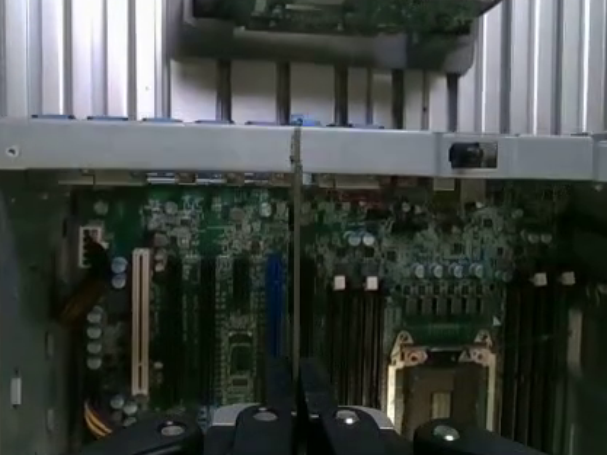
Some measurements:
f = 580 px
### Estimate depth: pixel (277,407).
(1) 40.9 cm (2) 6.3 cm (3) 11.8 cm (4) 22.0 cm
3

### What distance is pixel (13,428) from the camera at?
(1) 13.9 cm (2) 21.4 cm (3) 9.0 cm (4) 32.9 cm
2

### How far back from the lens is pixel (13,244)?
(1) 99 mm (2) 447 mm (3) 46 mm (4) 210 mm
4

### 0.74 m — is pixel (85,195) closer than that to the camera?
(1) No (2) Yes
2

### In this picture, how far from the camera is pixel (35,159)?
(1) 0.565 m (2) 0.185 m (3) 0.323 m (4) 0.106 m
2

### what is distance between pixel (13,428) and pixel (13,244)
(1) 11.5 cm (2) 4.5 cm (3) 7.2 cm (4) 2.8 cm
3

